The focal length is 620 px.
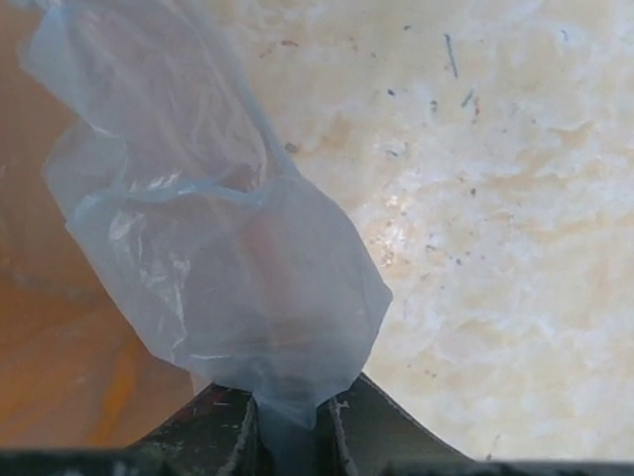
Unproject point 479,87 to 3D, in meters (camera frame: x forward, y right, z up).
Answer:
(0.349, 0.092, 0.085)

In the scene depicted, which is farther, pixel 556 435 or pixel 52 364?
pixel 556 435

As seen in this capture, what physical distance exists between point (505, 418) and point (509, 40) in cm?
23.8

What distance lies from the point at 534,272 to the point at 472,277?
0.040 m

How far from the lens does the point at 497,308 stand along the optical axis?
1.263ft

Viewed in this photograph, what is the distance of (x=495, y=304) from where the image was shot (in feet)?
1.260

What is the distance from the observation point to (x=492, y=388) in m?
0.398

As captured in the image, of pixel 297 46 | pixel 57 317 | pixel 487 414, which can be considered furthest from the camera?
pixel 487 414

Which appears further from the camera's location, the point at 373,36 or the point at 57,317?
the point at 373,36

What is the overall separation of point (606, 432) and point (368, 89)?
283 mm

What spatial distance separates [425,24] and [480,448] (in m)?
0.271

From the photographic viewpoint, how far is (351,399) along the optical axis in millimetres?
94

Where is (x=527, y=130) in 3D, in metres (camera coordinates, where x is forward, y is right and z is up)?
(0.358, 0.123, 0.062)

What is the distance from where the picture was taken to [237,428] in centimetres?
8.2

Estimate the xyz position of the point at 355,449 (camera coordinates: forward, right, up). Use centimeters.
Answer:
(7.3, 0.5, -2.5)

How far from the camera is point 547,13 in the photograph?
343mm

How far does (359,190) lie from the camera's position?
1.171ft

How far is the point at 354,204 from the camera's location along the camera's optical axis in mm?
359

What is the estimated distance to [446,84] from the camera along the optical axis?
34.7 cm

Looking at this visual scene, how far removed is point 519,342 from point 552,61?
0.172 meters

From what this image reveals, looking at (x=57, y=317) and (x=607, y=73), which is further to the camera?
(x=607, y=73)

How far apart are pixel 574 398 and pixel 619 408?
0.112 ft

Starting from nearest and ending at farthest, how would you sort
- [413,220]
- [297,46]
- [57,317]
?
[57,317] → [297,46] → [413,220]
